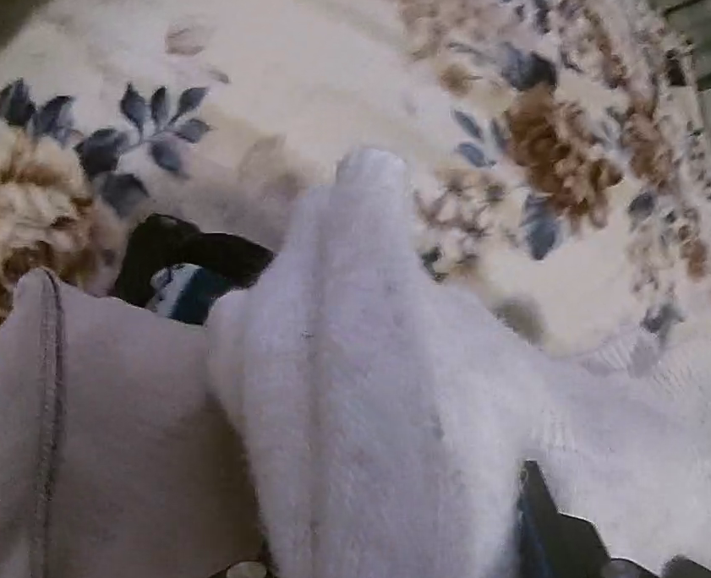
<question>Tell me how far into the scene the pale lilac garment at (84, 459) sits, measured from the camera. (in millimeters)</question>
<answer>About 124mm from the camera.</answer>
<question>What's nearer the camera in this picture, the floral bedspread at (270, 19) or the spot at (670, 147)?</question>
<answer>Going with the floral bedspread at (270, 19).</answer>
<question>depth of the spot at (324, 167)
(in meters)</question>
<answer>About 0.296m.</answer>
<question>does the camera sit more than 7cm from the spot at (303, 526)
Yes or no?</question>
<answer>Yes</answer>
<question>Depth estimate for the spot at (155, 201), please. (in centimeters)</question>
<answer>Roughly 24.4cm.</answer>
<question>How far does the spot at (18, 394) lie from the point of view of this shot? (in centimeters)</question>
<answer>That's 11.4cm.</answer>
